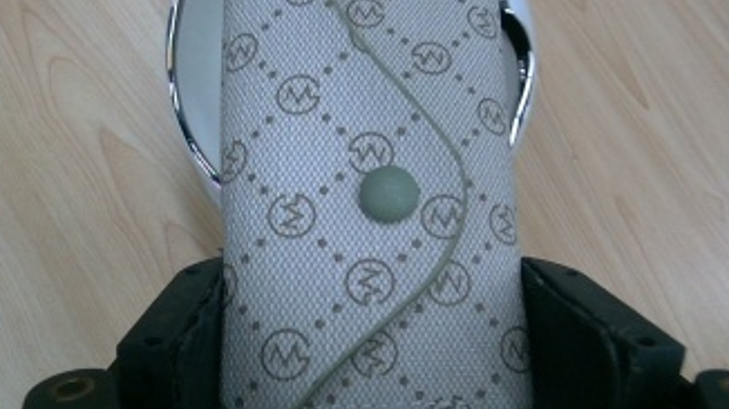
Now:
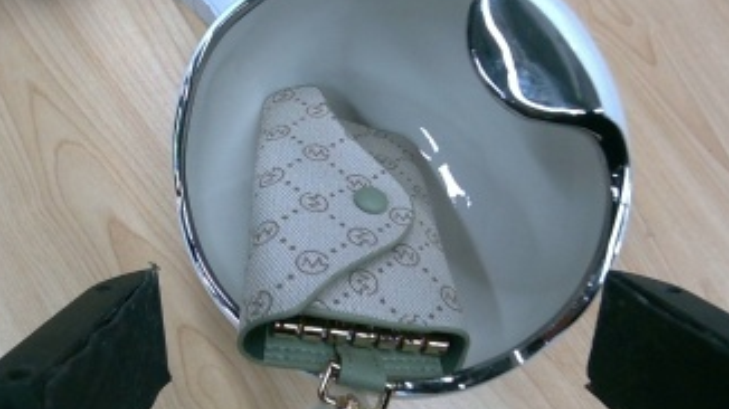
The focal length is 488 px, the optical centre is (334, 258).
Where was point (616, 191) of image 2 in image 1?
[522, 78]
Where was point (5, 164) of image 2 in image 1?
[2, 76]
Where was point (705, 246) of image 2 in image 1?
[620, 169]
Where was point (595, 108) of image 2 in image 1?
[504, 7]
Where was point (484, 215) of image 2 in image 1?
hidden
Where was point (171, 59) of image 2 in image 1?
out of view
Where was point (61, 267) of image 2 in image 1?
[57, 169]
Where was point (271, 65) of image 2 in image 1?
out of view
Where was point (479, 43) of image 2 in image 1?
out of view
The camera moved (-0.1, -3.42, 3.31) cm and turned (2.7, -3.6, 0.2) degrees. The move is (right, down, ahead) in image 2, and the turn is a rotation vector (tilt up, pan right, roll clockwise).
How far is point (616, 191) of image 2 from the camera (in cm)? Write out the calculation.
In image 1: (522, 78)
Lens distortion: small
With the camera's turn undone = (522, 78) rotated by (-2.7, 3.6, -0.2) degrees = (554, 99)
Disparity in y = 99 - 191 = -92 px
Pixels from centre = 99 - 258 = -159 px
Depth = (focal length · move down - pixels from centre · move ahead) / disparity = (488 · (-3.42) - (-159) · 3.31) / (-92) = (-1668.96 - (-526.29)) / (-92) = -1142.67 / (-92) = 12.4 cm
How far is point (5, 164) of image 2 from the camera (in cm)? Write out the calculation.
In image 1: (2, 76)
Lens distortion: small
With the camera's turn undone = (2, 76) rotated by (-2.7, 3.6, -0.2) degrees = (49, 109)
Disparity in y = 109 - 164 = -55 px
Pixels from centre = 109 - 258 = -149 px
Depth = (focal length · move down - pixels from centre · move ahead) / disparity = (488 · (-3.42) - (-149) · 3.31) / (-55) = (-1668.96 - (-493.19)) / (-55) = -1175.77 / (-55) = 21.4 cm
